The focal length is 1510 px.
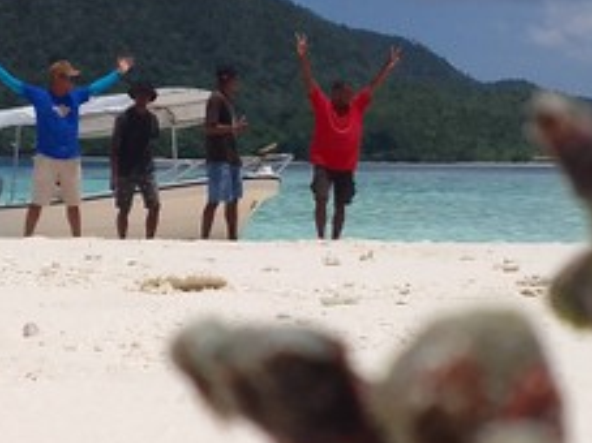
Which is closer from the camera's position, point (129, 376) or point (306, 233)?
point (129, 376)

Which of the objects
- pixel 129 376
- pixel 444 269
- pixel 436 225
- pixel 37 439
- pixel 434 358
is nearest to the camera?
pixel 434 358

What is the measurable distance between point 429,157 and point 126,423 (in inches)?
2585

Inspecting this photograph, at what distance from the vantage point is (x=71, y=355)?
18.9 ft

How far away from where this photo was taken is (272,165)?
61.5ft

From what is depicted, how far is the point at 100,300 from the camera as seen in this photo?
735 cm

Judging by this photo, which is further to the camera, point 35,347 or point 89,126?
point 89,126

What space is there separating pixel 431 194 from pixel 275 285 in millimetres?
28888

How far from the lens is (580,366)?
5.49 meters

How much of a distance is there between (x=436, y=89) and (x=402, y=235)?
59.1 meters

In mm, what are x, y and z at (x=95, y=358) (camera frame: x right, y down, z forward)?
(-759, 518, 5689)

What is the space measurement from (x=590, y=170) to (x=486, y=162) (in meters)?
69.4

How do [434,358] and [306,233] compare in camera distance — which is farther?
[306,233]

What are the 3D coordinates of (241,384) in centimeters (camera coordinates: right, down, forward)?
(-5, 14, 128)

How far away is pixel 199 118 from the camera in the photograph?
18.9 meters

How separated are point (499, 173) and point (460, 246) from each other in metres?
49.5

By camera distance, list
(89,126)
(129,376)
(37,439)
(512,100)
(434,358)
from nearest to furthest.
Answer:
1. (434,358)
2. (37,439)
3. (129,376)
4. (89,126)
5. (512,100)

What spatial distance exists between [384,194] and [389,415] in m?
35.2

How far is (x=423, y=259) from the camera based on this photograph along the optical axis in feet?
33.2

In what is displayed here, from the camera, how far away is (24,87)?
11.4 meters

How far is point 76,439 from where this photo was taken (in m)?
4.35

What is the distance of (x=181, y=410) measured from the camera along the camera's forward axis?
4.66 m

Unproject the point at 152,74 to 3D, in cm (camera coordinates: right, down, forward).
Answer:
(-742, -761, 7828)
